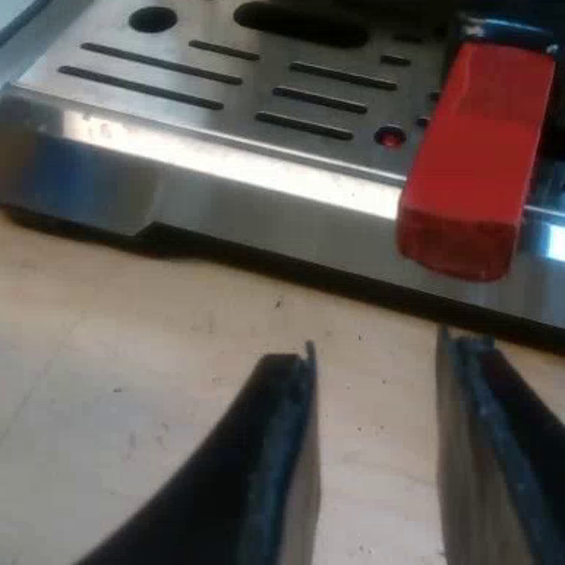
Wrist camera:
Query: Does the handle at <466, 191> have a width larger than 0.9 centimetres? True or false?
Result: True
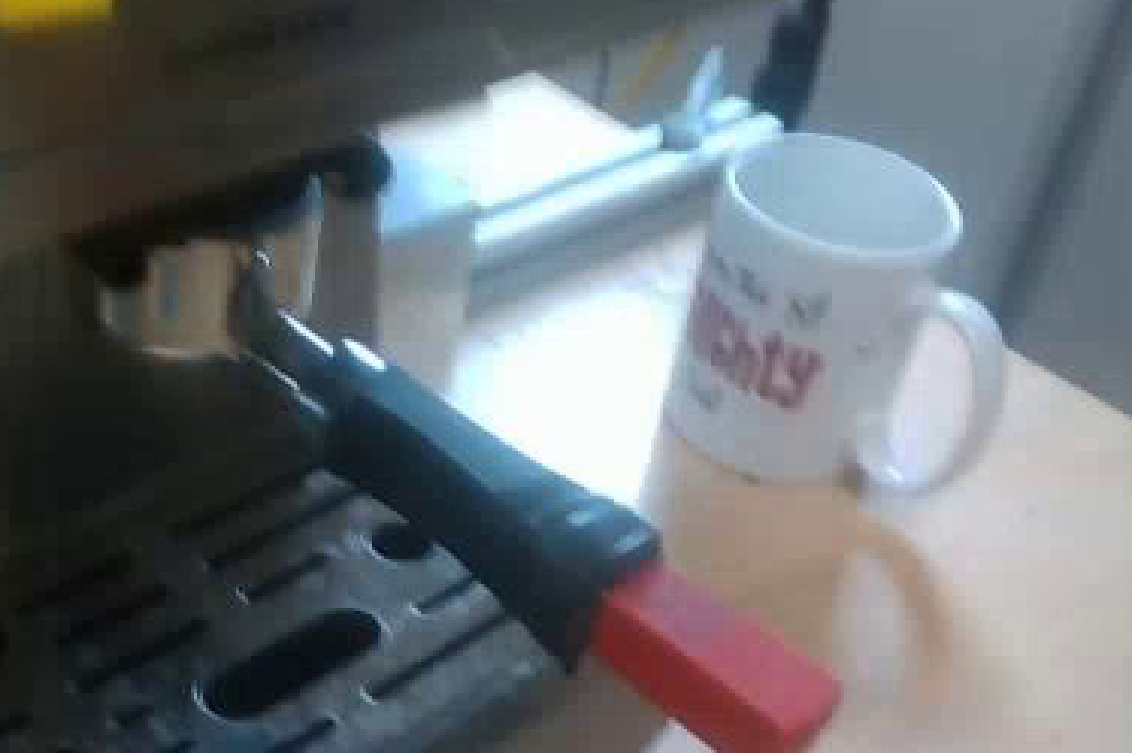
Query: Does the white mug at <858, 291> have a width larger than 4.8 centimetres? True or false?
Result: True
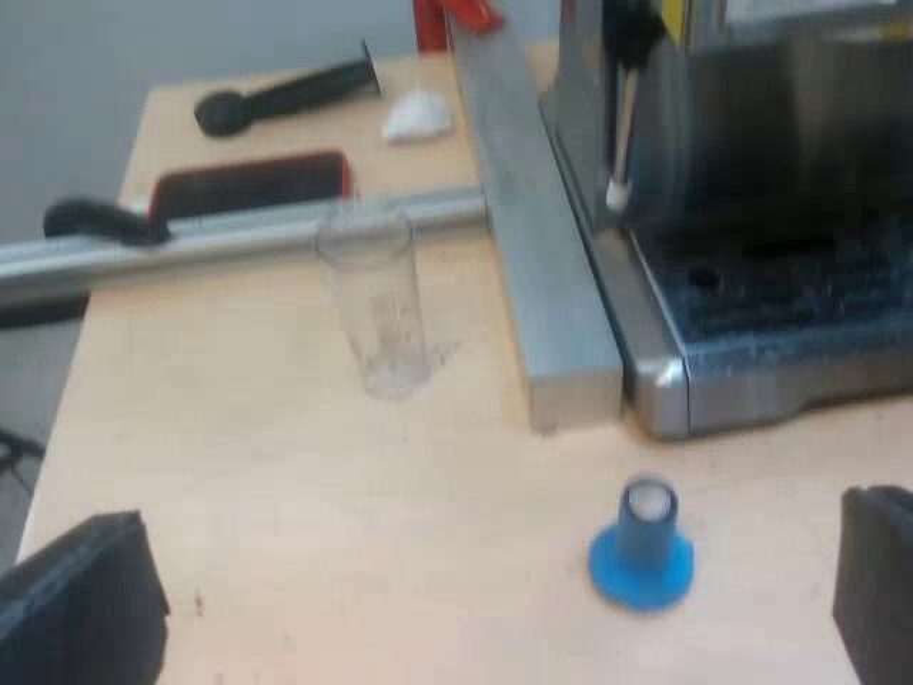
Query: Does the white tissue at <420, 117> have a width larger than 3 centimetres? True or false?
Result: True
